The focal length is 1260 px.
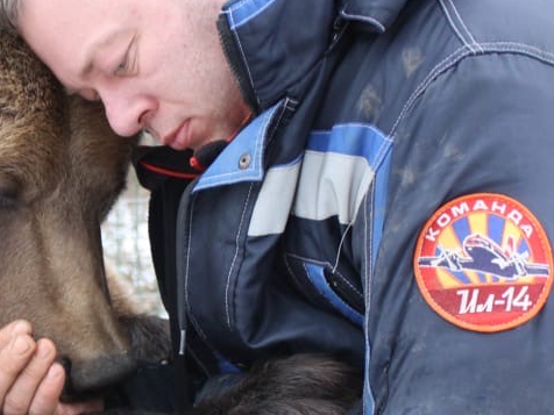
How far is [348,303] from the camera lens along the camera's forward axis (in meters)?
2.44

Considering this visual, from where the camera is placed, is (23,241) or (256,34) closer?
(256,34)

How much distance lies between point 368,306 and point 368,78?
0.41 m

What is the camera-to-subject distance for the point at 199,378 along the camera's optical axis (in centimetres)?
312

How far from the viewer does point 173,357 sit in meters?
2.95

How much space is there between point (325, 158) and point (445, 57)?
1.05ft

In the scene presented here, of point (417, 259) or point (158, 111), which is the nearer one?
point (417, 259)

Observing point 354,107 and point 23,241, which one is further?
point 23,241

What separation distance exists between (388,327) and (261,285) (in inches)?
15.8

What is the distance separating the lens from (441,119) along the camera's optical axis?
2.12 m

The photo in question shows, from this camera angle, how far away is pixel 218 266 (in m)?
2.50

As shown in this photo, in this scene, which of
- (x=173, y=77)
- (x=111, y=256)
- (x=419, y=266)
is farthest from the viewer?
(x=111, y=256)

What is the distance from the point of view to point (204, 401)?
2.61 meters

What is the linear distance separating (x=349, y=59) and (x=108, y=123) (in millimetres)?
650

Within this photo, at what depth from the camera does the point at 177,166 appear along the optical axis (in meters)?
2.88

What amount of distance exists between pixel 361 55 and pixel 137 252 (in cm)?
543

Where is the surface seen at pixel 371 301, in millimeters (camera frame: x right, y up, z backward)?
(160, -161, -2188)

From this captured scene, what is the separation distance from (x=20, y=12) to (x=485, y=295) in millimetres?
1133

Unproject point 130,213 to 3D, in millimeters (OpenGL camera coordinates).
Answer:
(-1037, -40, -8931)

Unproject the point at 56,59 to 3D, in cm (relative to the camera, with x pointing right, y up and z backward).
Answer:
(-45, 30, -254)

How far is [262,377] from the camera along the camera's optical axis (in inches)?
98.2

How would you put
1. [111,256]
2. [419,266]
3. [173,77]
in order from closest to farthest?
[419,266], [173,77], [111,256]

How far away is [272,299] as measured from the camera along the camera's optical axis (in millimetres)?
2578
